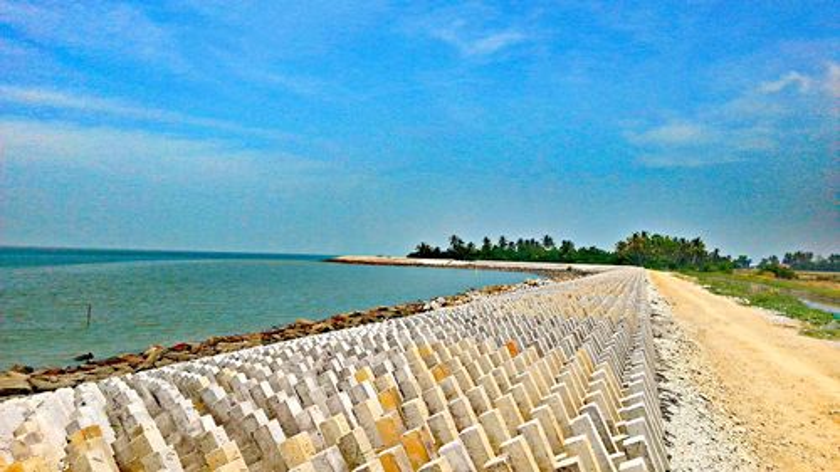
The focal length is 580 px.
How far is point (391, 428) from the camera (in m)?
2.88
